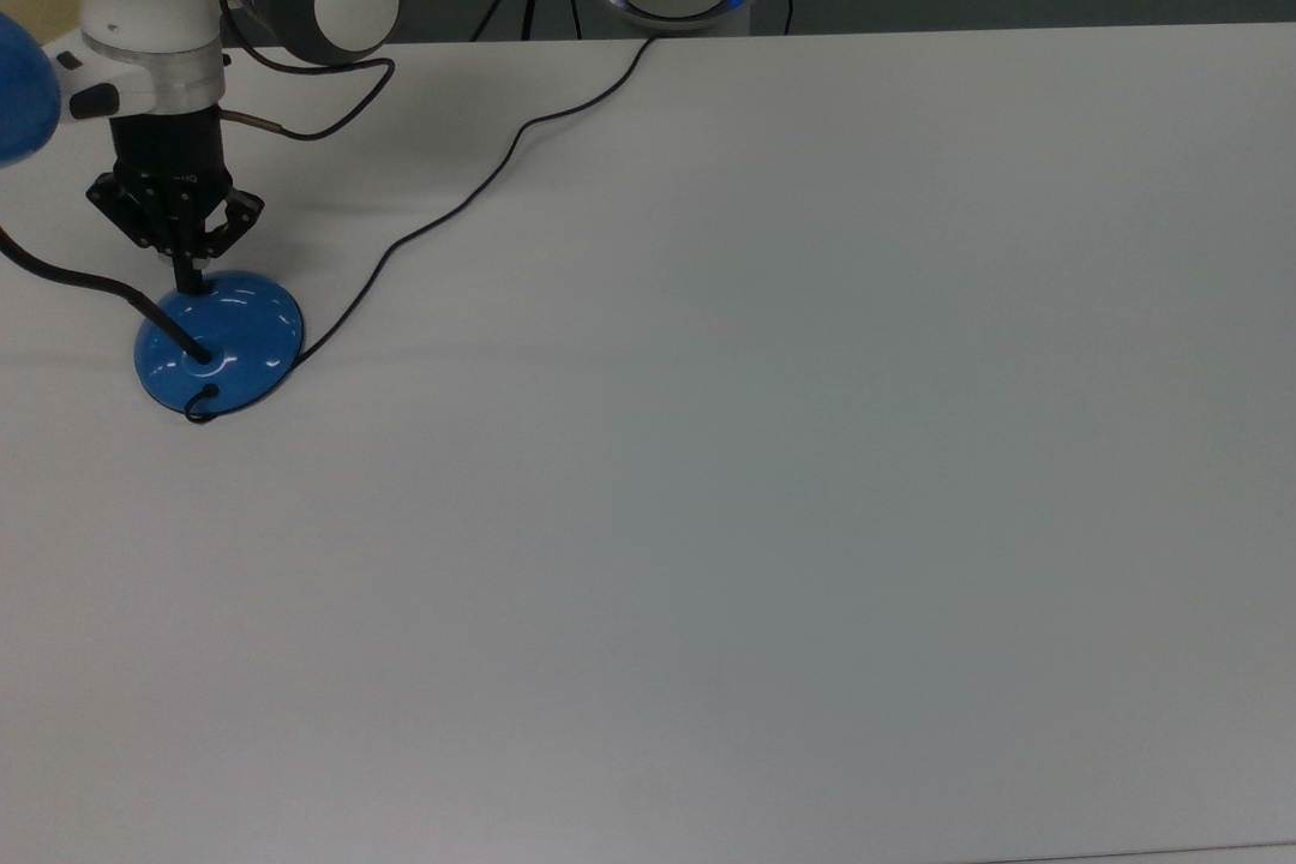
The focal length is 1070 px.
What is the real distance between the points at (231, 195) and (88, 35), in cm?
15.0
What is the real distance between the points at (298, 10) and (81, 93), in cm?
15.8
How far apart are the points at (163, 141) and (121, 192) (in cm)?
9.4
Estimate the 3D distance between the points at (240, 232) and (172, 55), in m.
0.160
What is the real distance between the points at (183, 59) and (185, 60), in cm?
0.2
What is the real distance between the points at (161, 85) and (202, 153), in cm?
6.6
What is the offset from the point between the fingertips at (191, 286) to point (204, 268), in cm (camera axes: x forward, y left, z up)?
-1.6, -2.0, 1.3
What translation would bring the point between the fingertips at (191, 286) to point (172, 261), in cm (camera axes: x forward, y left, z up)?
-2.6, 0.2, 1.7
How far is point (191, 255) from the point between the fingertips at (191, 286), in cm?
4.6
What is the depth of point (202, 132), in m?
0.796
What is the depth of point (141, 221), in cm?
87.4
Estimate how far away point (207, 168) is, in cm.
81.7
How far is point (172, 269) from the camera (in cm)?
89.0
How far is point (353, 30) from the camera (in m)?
0.734
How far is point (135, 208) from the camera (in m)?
0.860
